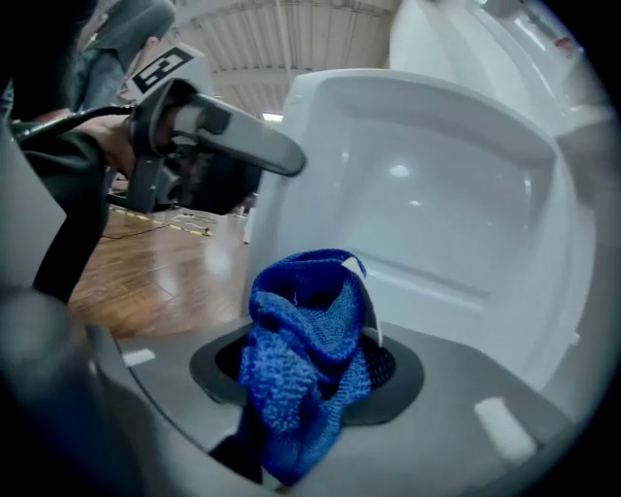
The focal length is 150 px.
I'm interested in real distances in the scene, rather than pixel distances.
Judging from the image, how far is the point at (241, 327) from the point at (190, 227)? 137.7 centimetres
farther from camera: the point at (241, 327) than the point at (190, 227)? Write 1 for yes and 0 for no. 0
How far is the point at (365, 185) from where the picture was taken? 16.1 centimetres
